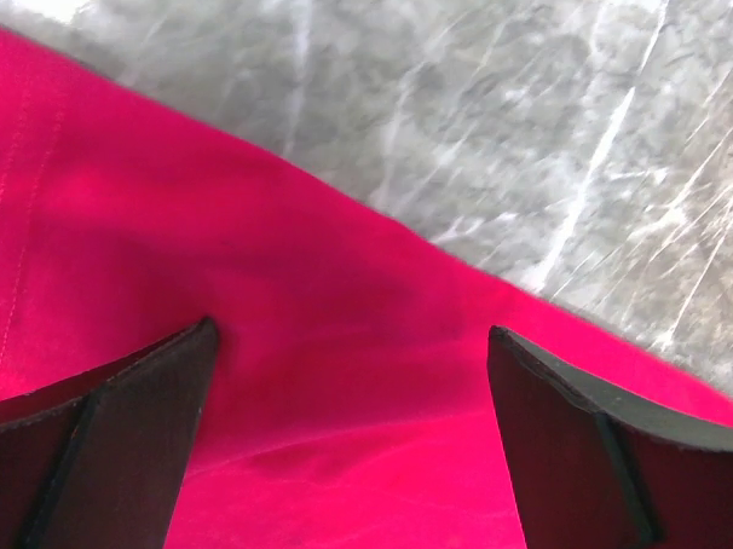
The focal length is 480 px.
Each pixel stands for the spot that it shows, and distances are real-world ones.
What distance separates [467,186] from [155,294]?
0.11 m

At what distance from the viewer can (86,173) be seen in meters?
0.12

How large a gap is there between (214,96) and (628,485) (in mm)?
126

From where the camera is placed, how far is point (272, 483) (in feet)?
0.61

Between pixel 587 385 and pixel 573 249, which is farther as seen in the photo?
pixel 573 249

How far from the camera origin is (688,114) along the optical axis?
0.20 meters

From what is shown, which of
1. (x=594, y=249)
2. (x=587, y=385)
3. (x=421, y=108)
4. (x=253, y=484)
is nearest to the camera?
(x=587, y=385)

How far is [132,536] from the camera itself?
0.10 meters

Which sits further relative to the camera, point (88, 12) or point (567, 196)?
point (567, 196)

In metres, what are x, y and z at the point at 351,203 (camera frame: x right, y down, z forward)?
(-0.005, -0.023, 0.153)

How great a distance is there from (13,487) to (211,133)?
9.3 cm

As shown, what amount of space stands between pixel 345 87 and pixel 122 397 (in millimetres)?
101

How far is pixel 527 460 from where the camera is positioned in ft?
0.36

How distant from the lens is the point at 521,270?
0.20m

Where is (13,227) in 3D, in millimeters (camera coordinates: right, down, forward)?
(-91, -12, 121)

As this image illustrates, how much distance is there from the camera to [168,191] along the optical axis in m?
0.13

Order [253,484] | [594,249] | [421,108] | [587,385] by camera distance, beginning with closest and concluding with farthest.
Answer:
1. [587,385]
2. [421,108]
3. [253,484]
4. [594,249]

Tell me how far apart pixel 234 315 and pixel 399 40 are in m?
0.10

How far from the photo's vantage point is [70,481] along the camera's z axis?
0.258 ft

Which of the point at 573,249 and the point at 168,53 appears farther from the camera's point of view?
the point at 573,249

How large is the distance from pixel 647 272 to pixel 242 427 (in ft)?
0.65

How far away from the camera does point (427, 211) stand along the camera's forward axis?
6.56 inches

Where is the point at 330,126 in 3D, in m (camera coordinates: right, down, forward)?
(-0.011, -0.044, 0.142)
